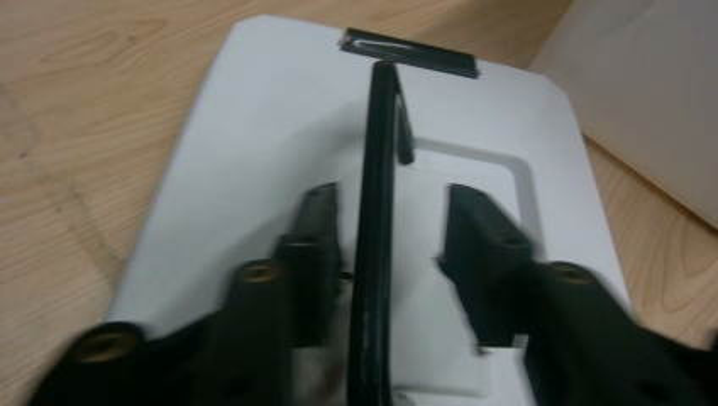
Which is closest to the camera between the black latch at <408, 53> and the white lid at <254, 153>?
white lid
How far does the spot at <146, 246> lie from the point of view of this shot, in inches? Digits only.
4.5
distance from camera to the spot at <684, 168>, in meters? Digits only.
0.184
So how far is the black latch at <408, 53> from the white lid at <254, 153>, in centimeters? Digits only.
9.2
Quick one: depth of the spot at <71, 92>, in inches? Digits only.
6.5
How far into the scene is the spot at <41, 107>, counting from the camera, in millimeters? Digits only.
159
